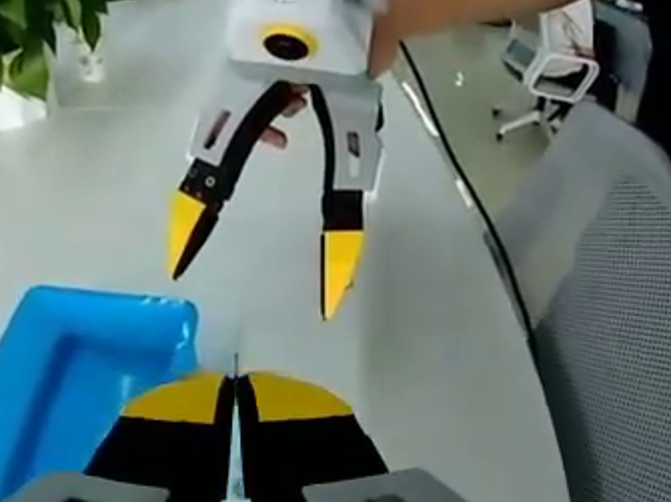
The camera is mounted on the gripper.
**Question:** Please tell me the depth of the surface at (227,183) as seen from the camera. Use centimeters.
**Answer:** 22.8

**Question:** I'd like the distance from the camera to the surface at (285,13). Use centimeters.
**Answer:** 16.6

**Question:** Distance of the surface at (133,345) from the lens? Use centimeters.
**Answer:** 26.2

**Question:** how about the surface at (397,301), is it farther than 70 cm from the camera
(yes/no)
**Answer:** No.

